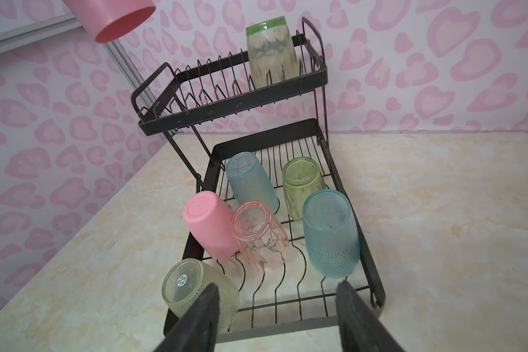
Question: Gripper pointing at the raised basket near (313,75) with under 40 millimeters of offset from its axis?
A) Yes
B) No
Answer: B

Question: Looking at the wrist feed, should the fingers be moved up or down to point at the green cup near (271,53)?
A) up
B) down
Answer: A

Question: Please check if the fingers are aligned to the rack near (232,105) within 38 millimeters.
A) Yes
B) No
Answer: B

Question: For the tool to point directly at the held pink cup near (119,16), does it move up or down in the camera picture?
A) up
B) down
Answer: A

Question: Find the left/right offset of the green cup near (271,53) relative to the tips of the gripper. I need it in mm.
Answer: 8 millimeters to the left

Question: Advance the TCP 80 millimeters along its approach direction: would it remain short of the held pink cup near (119,16)?
A) No
B) Yes
Answer: B

Question: With 94 millimeters more along my pointing direction, would I still be short of the raised basket near (313,75)?
A) Yes
B) No
Answer: A

Question: What lateral offset separates the held pink cup near (119,16) from the gripper's fingertips?
A) 159 millimeters to the left
B) 159 millimeters to the right
Answer: A

